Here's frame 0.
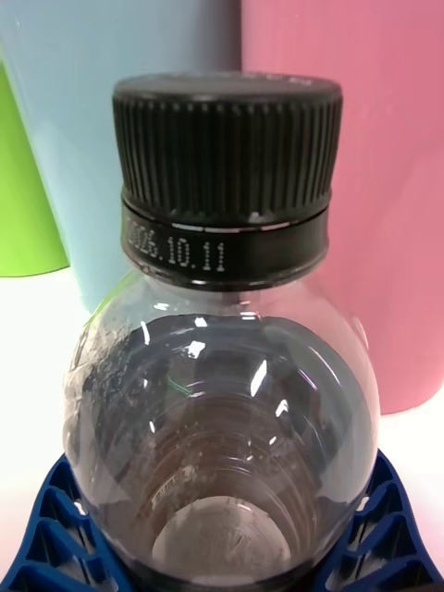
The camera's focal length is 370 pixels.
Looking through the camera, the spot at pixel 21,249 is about 34.0 cm away.
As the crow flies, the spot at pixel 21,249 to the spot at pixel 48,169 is 13.8 cm.
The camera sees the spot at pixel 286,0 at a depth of 12.6 cm.
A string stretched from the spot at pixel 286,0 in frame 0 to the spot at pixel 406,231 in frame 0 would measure 9.7 cm.
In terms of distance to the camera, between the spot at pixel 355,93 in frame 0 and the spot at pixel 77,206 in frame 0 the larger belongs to the spot at pixel 77,206 in frame 0.
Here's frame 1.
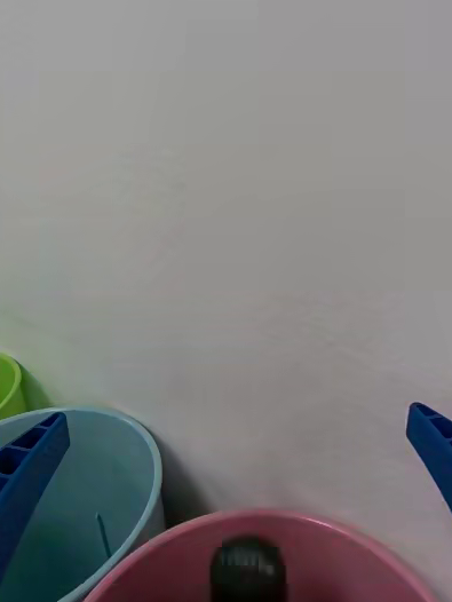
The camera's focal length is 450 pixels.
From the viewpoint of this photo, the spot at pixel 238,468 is 27.0 cm away.
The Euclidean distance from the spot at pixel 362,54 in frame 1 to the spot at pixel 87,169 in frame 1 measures 16.6 cm.
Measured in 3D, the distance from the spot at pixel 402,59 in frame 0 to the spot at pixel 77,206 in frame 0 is 19.1 cm.
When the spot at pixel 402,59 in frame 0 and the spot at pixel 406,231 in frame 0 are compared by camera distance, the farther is the spot at pixel 406,231 in frame 0.
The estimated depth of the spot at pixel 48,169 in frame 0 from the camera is 23.0 cm.
